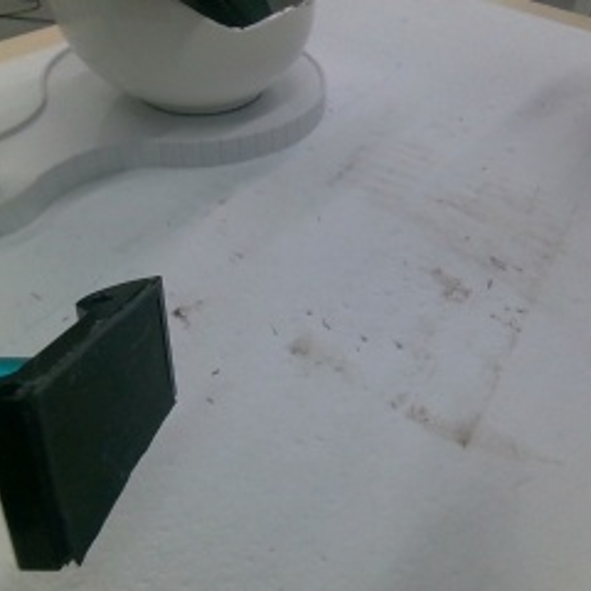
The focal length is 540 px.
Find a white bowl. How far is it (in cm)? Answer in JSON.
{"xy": [195, 67], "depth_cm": 25.3}
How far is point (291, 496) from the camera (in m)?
0.166
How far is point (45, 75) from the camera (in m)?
0.312
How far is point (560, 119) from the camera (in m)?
0.369
